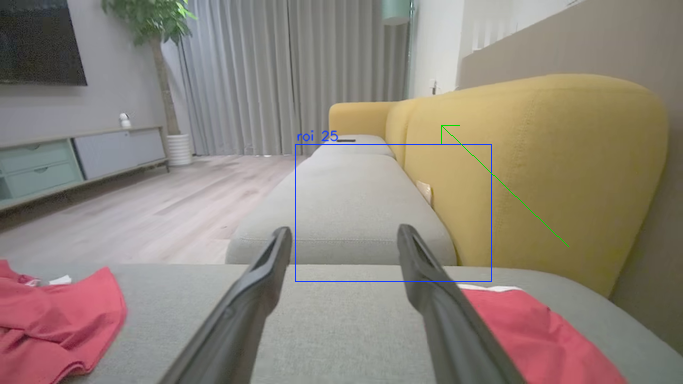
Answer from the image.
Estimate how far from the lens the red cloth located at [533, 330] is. around 26.0cm
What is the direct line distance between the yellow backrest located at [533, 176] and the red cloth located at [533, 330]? around 31.1cm
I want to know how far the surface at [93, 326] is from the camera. around 29.1cm
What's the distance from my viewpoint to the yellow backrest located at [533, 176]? around 46.2cm
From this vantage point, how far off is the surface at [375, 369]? around 25.3cm
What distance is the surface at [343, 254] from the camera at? around 60.7cm
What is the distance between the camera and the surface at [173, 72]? around 323.6cm
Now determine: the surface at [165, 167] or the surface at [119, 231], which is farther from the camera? the surface at [165, 167]
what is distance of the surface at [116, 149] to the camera around 217.4cm
